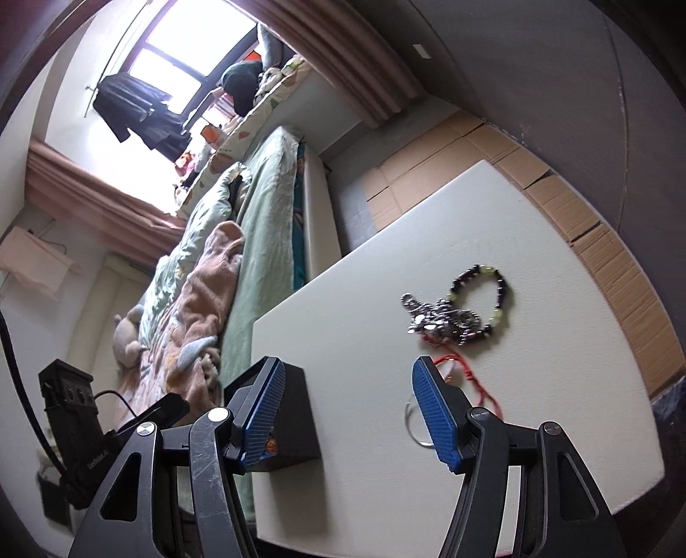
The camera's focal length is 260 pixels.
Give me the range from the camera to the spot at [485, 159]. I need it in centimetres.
78.1cm.
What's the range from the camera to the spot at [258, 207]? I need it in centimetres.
73.7cm.
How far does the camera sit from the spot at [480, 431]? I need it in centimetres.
6.6cm.
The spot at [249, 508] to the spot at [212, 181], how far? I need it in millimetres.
1882mm.
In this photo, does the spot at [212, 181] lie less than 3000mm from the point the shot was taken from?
Yep.
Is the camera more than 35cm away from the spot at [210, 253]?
Yep.
